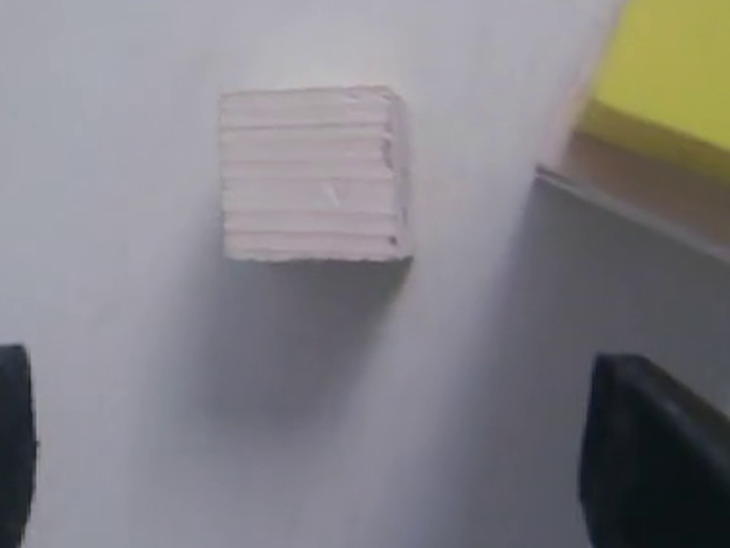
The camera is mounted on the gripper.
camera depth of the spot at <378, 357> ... 311 mm
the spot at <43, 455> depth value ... 333 mm
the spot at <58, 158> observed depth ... 328 mm
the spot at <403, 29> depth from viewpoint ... 304 mm
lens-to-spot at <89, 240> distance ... 327 mm
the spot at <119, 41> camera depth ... 321 mm
